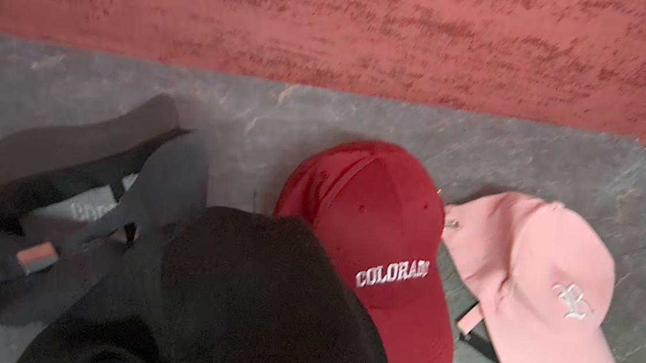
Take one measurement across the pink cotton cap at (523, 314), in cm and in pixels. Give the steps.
Physical size ≈ 18.0 cm
Edges: (460, 326), (611, 298)
Apparent size = sqrt((611 - 460)^2 + (326 - 298)^2) = 154 px
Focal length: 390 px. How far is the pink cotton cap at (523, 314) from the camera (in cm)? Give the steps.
Distance from the camera = focal length * physical size / apparent size = 390 * 18.0 / 154 = 45.6 cm
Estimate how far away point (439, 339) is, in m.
0.407
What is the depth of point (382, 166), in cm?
37.9
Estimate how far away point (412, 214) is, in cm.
36.9
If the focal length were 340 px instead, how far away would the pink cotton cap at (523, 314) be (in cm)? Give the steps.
Distance from the camera = focal length * physical size / apparent size = 340 * 18.0 / 154 = 39.7 cm
